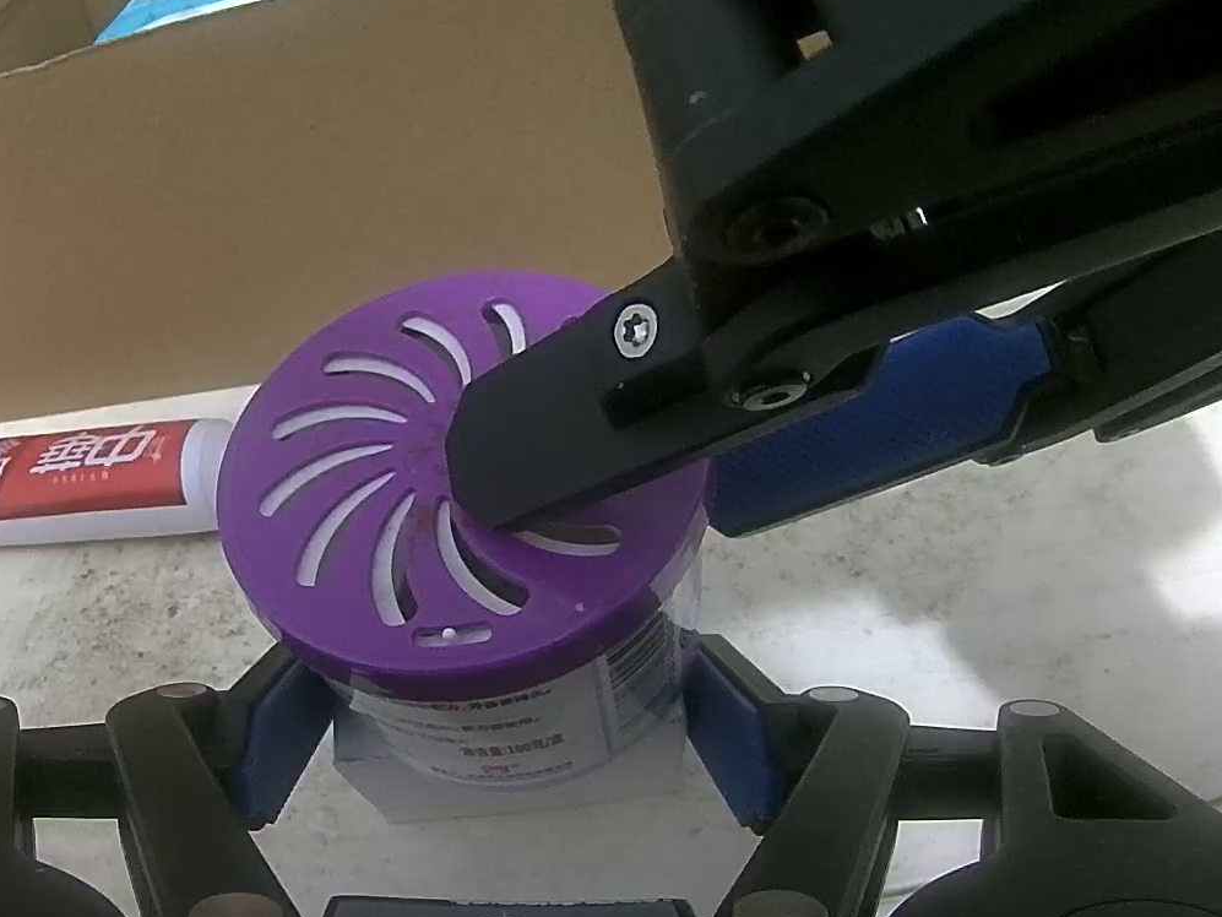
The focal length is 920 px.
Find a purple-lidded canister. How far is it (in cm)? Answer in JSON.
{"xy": [503, 658], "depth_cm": 9.5}
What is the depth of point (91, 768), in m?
0.085
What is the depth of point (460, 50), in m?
0.177
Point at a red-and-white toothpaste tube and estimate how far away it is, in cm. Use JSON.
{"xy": [101, 482], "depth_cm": 20.5}
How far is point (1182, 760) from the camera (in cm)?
14.7
